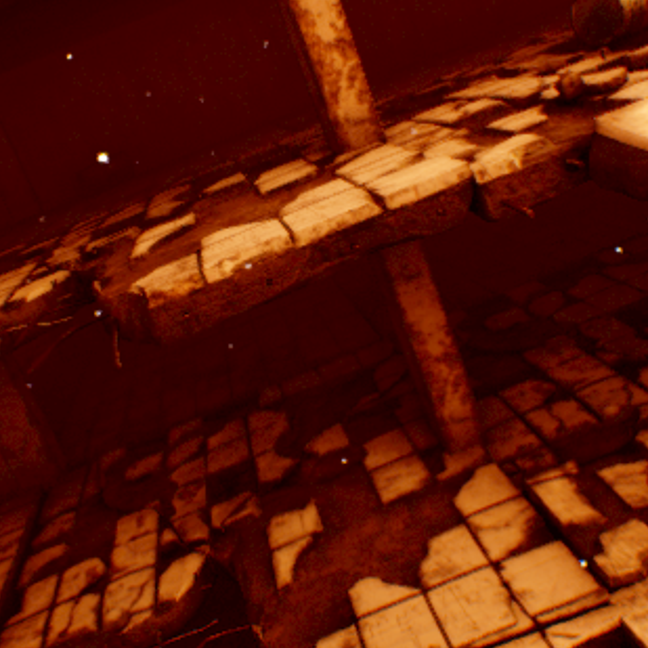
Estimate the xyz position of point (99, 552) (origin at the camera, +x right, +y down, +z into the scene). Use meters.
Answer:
(-2.50, 2.48, 7.53)

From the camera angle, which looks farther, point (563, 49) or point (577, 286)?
point (577, 286)

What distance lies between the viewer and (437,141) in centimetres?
500

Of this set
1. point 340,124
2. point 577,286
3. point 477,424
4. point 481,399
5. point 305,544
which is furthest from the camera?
point 577,286

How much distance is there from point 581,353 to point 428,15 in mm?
8197

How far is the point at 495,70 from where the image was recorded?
23.6ft

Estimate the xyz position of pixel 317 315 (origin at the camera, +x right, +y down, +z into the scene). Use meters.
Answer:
(-0.15, -0.19, 11.14)

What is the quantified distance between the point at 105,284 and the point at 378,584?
10.5 feet

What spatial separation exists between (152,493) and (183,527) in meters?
1.11

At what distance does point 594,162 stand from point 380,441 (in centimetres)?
424

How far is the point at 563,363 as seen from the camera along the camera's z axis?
7.67 meters

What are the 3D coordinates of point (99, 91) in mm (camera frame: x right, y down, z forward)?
(-4309, -4475, 12056)

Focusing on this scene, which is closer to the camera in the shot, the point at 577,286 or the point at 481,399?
the point at 481,399

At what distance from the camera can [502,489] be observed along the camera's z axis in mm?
6187

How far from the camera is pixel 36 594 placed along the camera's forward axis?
705 cm

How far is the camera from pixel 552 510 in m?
5.65

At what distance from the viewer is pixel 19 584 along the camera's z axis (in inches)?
289

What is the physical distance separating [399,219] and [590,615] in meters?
2.99

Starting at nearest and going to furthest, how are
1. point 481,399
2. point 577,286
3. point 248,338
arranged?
point 481,399 < point 577,286 < point 248,338

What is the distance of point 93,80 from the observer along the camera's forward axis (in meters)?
12.0

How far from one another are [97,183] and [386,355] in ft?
20.2

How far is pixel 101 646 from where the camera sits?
618 cm

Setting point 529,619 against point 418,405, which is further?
point 418,405
